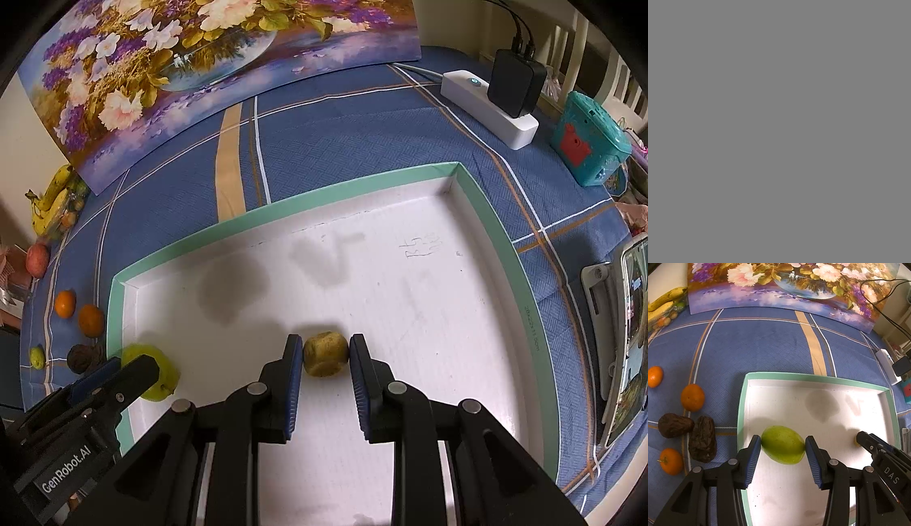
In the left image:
**Question:** What's the camera's distance to the power strip at (488, 107)? Roughly is fine.
**Answer:** The distance between the lens and the power strip at (488, 107) is 160 millimeters.

**Question:** Taking the surface at (484, 179) as the closer one, how much farther is the surface at (305, 128)? Roughly is fine.
**Answer:** The distance from the camera to the surface at (305, 128) minus the distance to the surface at (484, 179) comes out to 52 millimeters.

**Question:** which is nearer, the small brownish-yellow fruit at (325, 353) or the surface at (392, 400)
**Answer:** Weighing the small brownish-yellow fruit at (325, 353) against the surface at (392, 400) for camera distance, the nearer is the surface at (392, 400).

**Question:** Please report the distance between the lens and the surface at (204, 286). Roughly is fine.
**Answer:** The image puts the surface at (204, 286) at a depth of 170 millimeters.

**Question:** what is distance of the surface at (491, 213) to the camera
Roughly is fine.
**Answer:** Relative to the camera, the surface at (491, 213) sits at a depth of 119 millimeters.

